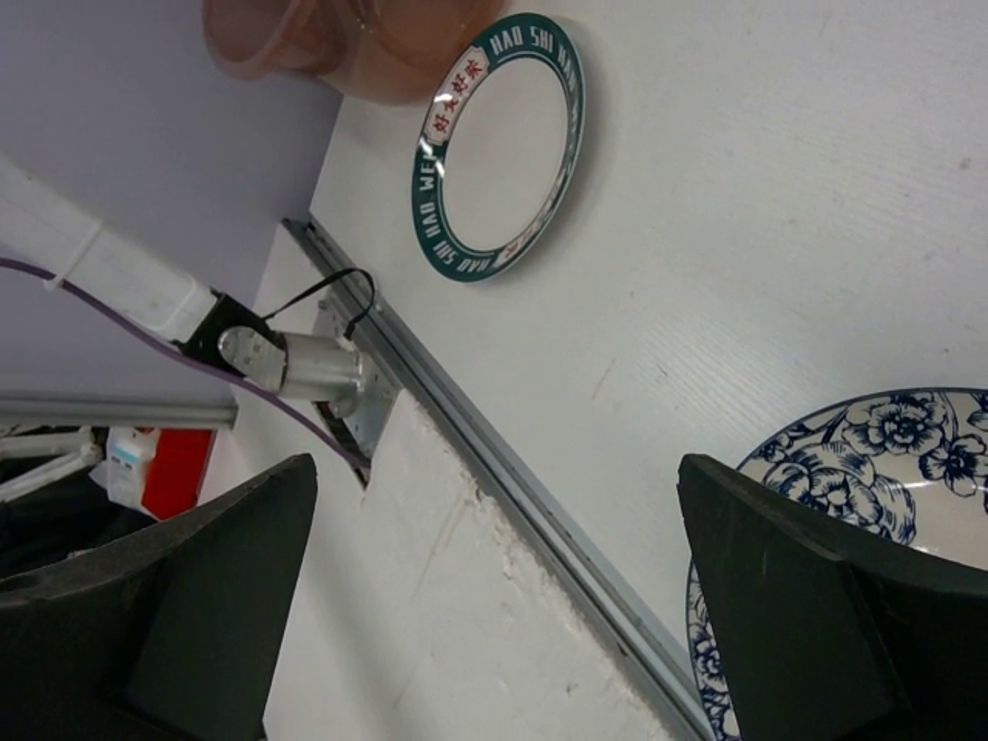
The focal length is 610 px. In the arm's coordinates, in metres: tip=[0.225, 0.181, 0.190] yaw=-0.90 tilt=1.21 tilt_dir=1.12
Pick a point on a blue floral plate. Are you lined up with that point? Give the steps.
Blue floral plate: at (893, 463)
Where the gripper would land if lowered straight down: (814, 467)
Error right in the image ≈ 0.030 m
Error up in the image ≈ 0.001 m
Image right, in the arm's axes = (cos(yaw), sin(yaw)) = (cos(-0.90), sin(-0.90)) = (0.622, -0.783)
Image up, in the arm's axes = (-sin(yaw), cos(yaw)) = (0.783, 0.622)
Move = error right × image right + error up × image up = 0.030 × (0.622, -0.783) + 0.001 × (0.783, 0.622) = (0.019, -0.023) m
Target = tip + move = (0.225, 0.181) + (0.019, -0.023) = (0.244, 0.158) m
Distance to move = √(0.019² + (-0.023)²) = 0.030 m
Lined up (within 0.02 m)? 0.030 ≥ 0.02, so no
